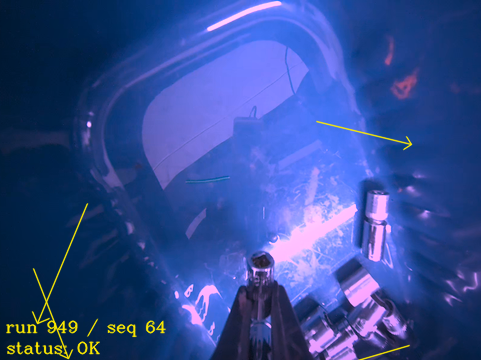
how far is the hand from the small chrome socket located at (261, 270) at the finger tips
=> Approx. 18mm
